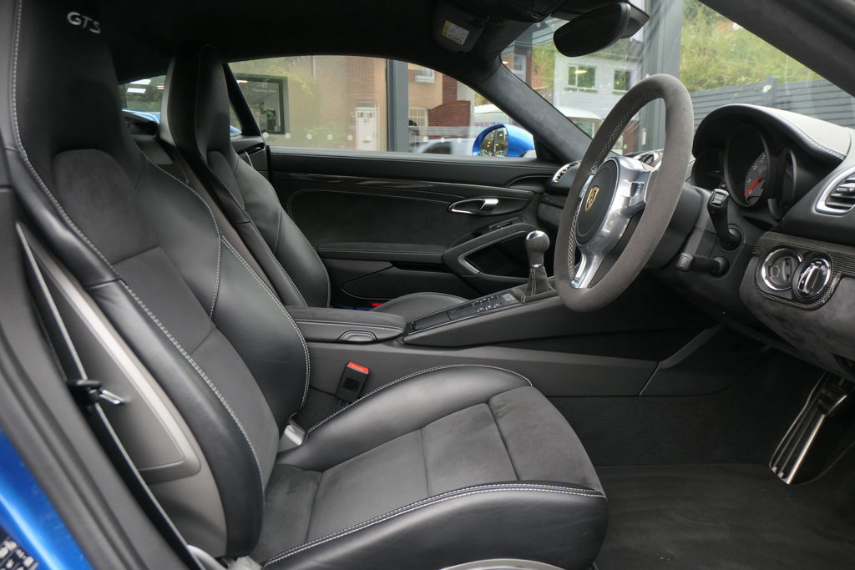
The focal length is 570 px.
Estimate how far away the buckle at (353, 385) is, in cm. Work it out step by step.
Opposite edges: (359, 364), (344, 402)
Actual size ~ 8.4 cm
Size in the image = sqrt((359 - 344)**2 + (402 - 364)**2) = 41 px
Depth = focal length * actual size / size in the image = 570 * 8.4 / 41 = 116.8 cm
